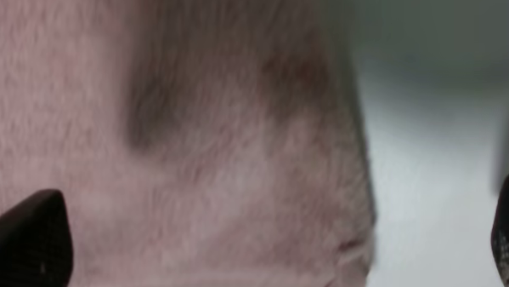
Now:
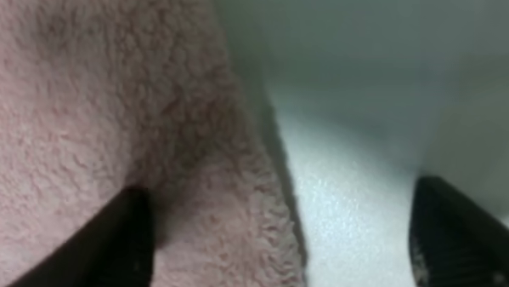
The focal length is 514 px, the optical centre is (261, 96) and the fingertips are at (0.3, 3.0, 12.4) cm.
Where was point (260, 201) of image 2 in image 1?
[340, 156]
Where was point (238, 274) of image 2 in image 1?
[316, 223]
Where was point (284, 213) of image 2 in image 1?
[360, 170]
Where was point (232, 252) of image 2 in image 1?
[311, 202]
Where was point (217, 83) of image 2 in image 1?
[313, 44]
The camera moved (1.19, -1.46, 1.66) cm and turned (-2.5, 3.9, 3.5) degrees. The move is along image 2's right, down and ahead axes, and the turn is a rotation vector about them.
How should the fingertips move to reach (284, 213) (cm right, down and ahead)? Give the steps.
Match in image 1: (360, 170)
Lens distortion: small
Corrected for the turn = (360, 170) rotated by (2.5, -3.9, -3.5) degrees = (327, 142)
Parallax in y = 142 - 213 = -71 px
Pixels from centre = 142 - 96 = 46 px
Depth = (focal length * move down - pixels from centre * move ahead) / parallax = (514 * (-1.46) - 46 * 1.66) / (-71) = (-750.44 - 76.36) / (-71) = -826.8 / (-71) = 11.6 cm
Right of the camera = (x - centre x) * depth / focal length = (284 - 261) * 11.6 / 514 = 0.5 cm
Down from the camera = (y - centre y) * depth / focal length = (213 - 96) * 11.6 / 514 = 2.6 cm
From the fingertips = (right, down, depth) - fingertips = (0.5, 2.6, 11.6) - (0.3, 3.0, 12.4) = (0.2, -0.4, -0.8) cm
Between the fingers? yes
